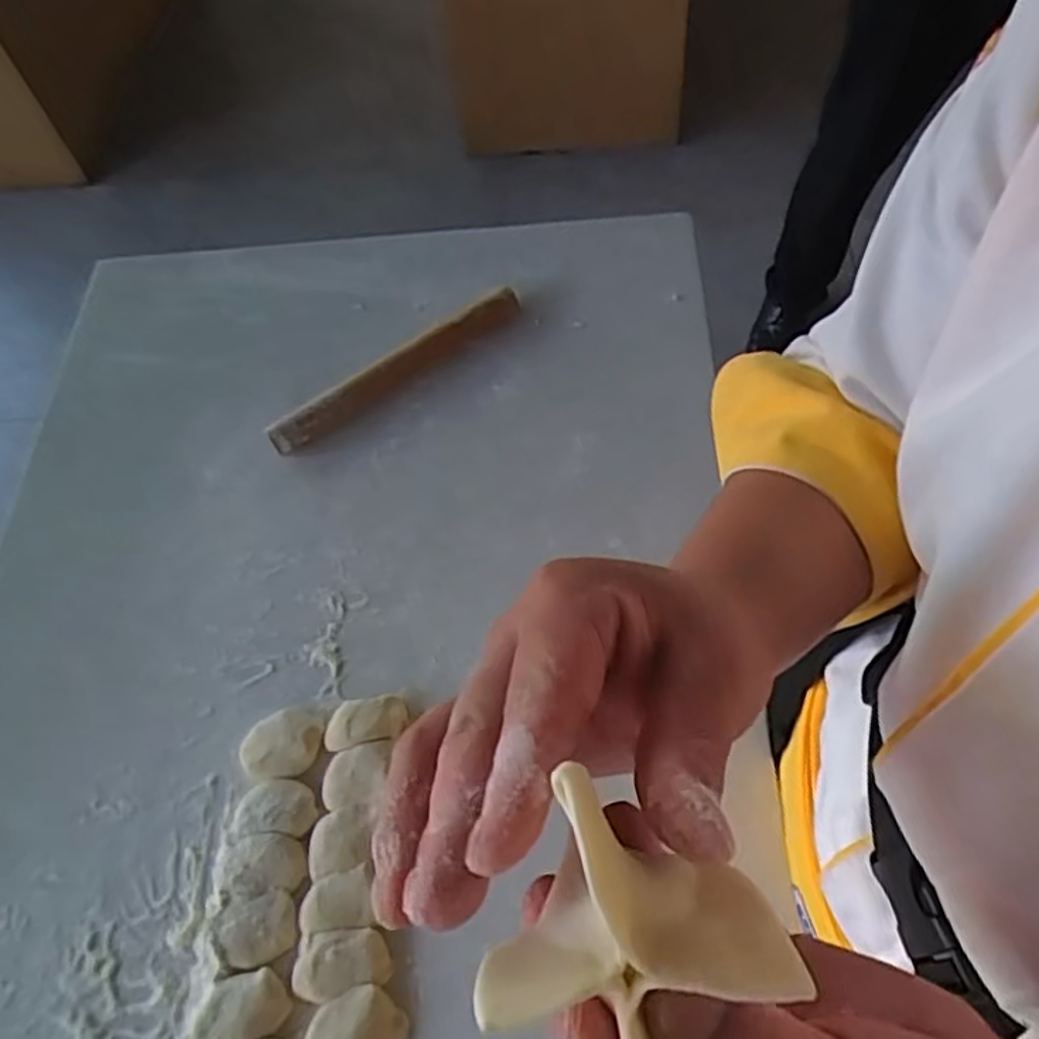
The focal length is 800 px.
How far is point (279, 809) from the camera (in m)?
0.517
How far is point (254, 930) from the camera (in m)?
0.481
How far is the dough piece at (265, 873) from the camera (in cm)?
50.9
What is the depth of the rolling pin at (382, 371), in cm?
69.2
